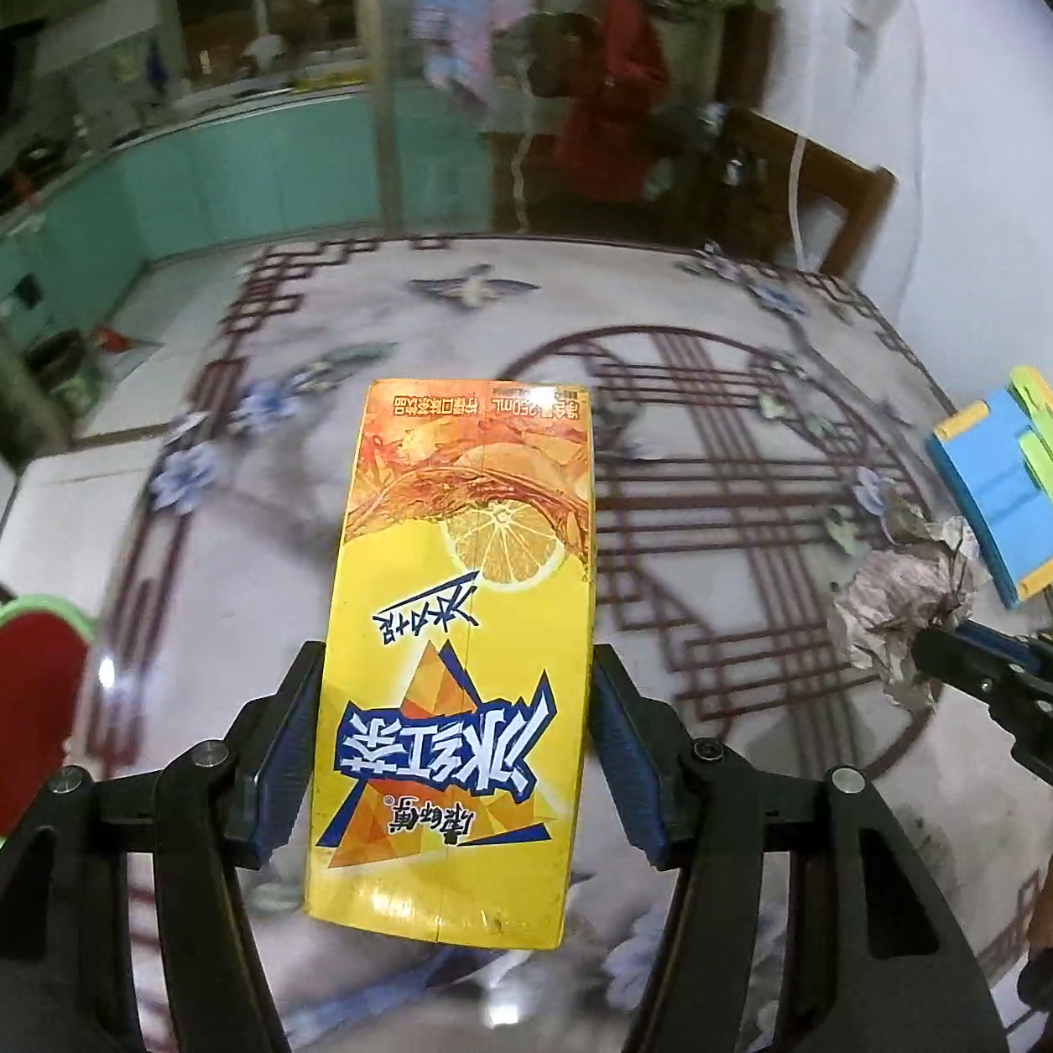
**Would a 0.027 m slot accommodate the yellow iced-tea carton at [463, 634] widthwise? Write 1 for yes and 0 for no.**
0

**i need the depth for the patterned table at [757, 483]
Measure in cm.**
34 cm

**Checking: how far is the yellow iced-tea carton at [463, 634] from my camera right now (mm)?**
101 mm

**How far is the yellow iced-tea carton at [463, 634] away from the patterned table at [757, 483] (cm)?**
33 cm

